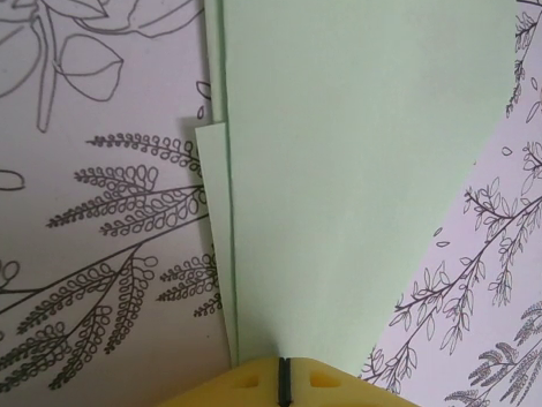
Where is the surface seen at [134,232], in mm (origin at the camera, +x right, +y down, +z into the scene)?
(-23, 5, 74)

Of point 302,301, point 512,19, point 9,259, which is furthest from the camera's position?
point 512,19

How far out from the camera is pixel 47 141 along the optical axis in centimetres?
6.6

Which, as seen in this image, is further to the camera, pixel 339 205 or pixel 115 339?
pixel 339 205

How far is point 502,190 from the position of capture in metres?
0.14

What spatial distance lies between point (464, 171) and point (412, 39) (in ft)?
0.13

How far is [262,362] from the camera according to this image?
0.09 meters

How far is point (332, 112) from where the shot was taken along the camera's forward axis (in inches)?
3.69

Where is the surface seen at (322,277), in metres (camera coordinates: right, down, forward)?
(0.011, 0.016, 0.098)

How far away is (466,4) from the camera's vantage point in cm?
11.3

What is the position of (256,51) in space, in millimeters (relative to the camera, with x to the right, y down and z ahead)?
(-3, -28, 83)

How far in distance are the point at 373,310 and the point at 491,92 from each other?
70mm

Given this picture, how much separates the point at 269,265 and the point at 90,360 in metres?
0.04

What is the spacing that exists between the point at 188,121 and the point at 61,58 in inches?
0.84

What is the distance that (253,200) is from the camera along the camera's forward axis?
0.09 meters

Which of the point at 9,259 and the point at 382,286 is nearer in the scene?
the point at 9,259

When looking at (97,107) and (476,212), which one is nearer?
(97,107)

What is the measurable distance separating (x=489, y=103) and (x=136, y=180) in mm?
100

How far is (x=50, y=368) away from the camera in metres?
0.07

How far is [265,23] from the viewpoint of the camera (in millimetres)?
83

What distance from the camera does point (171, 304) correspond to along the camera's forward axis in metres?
0.08

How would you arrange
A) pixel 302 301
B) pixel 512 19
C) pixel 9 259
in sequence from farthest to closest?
pixel 512 19, pixel 302 301, pixel 9 259
